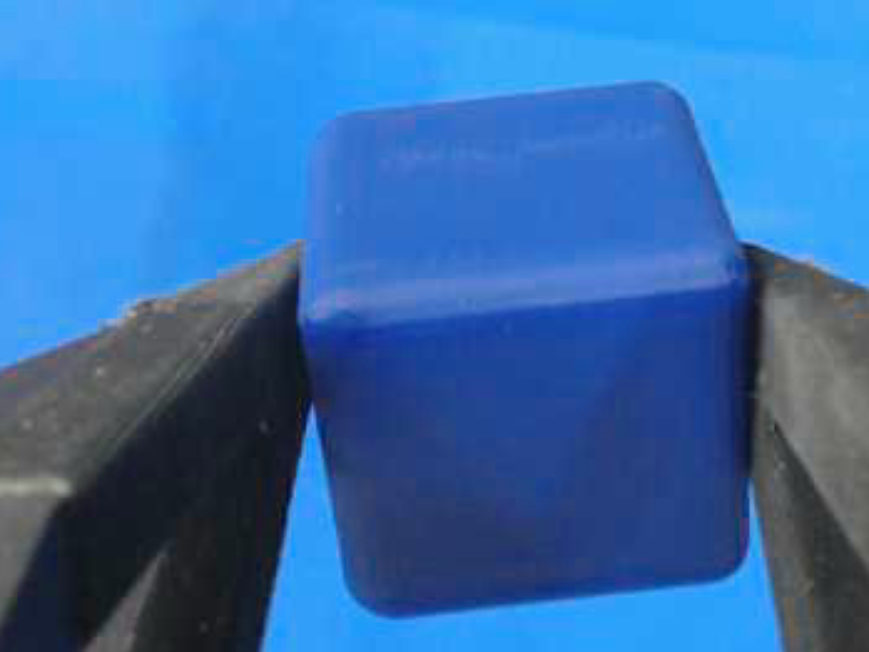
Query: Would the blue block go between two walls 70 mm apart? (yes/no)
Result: yes
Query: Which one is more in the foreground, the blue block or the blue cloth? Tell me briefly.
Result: Looks like the blue block.
